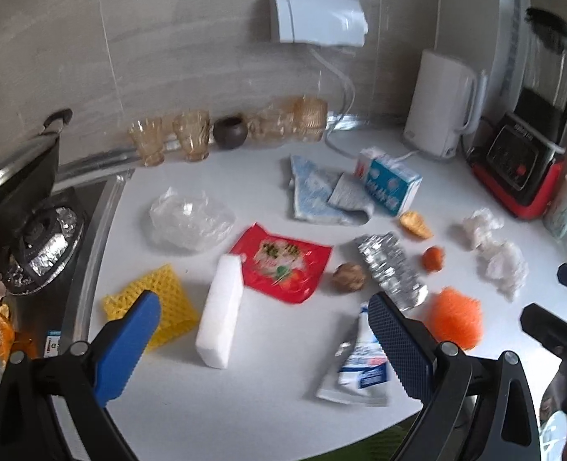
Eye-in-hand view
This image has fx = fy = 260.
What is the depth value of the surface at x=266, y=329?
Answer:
In camera coordinates, the surface at x=266, y=329 has a depth of 255 millimeters.
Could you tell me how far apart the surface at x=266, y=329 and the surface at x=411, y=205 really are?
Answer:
As the crow flies, the surface at x=266, y=329 to the surface at x=411, y=205 is 315 millimeters.
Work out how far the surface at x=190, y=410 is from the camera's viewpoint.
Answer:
From where the picture was taken, the surface at x=190, y=410 is about 188 millimeters away.
